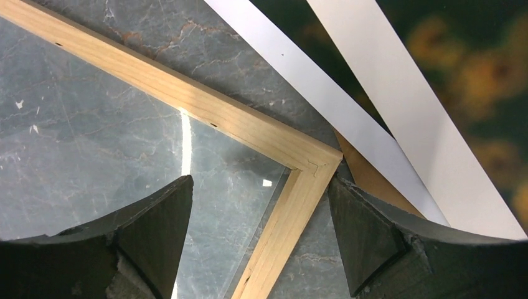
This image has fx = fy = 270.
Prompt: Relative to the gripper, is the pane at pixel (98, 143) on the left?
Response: yes

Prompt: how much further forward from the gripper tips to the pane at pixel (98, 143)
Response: roughly 5 centimetres

